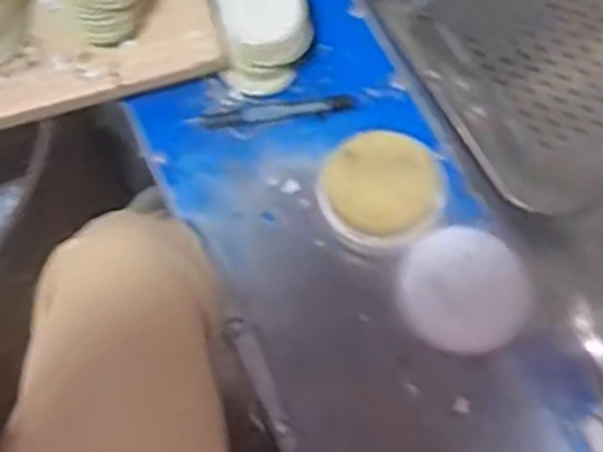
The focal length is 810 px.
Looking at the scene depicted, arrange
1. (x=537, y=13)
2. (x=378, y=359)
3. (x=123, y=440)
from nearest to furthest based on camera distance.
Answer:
(x=123, y=440)
(x=378, y=359)
(x=537, y=13)

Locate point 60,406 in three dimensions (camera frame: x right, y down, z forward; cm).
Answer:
(-18.0, 13.5, 60.2)

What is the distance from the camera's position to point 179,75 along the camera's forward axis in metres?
0.72

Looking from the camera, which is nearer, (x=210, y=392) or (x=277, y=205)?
(x=210, y=392)

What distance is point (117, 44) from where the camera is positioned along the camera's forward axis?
711mm

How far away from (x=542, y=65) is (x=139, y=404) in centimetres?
44.8

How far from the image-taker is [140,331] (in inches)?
24.44

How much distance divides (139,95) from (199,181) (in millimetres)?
99

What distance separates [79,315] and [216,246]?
13.2cm

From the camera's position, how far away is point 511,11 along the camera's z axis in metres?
0.74

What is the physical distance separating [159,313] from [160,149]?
0.578 ft

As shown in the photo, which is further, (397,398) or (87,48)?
(87,48)

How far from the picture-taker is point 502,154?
2.286 feet

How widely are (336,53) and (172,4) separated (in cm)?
16.0

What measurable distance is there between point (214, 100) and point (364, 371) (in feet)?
0.93

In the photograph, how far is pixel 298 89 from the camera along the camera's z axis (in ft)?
2.47

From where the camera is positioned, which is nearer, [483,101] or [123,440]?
[123,440]

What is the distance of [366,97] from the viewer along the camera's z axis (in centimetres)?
75.2

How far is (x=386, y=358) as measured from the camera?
0.66 m

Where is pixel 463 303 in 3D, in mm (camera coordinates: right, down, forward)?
(132, 63, 664)

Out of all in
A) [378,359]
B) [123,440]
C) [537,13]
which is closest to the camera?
[123,440]

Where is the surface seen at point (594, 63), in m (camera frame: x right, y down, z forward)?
(0.258, -0.144, 0.725)

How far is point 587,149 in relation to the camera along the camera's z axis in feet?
2.28
